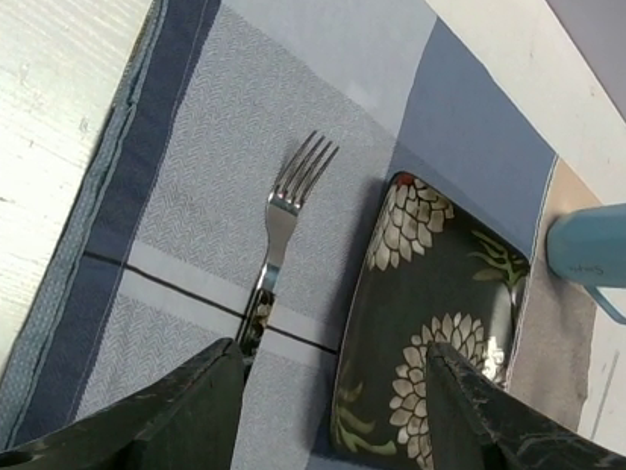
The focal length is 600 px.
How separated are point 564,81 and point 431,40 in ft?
0.727

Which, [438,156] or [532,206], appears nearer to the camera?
[438,156]

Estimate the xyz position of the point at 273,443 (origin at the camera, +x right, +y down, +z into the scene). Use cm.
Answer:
(-2.4, 12.6, 35.3)

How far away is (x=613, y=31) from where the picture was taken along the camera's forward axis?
0.596 metres

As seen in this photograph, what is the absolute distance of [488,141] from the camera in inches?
20.03

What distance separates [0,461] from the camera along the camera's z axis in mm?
77

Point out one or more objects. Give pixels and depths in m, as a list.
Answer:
- placemat (185,144): 0.325 m

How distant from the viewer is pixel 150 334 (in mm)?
307

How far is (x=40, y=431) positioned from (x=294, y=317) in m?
0.153

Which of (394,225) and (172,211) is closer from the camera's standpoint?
(172,211)

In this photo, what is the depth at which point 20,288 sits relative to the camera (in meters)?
0.274

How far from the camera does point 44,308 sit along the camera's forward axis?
277mm

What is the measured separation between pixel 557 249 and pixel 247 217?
345 mm

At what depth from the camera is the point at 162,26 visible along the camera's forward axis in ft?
1.054

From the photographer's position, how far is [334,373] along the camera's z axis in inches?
15.18

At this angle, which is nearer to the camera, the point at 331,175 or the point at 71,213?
the point at 71,213

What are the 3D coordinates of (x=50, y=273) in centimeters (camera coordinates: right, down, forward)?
(-12.0, 1.8, 28.0)

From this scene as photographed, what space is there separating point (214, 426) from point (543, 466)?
0.069m
